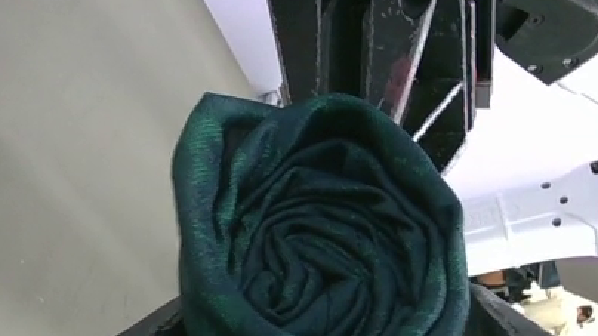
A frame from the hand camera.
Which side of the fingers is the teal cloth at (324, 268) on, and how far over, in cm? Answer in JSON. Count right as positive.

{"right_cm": -0.2}

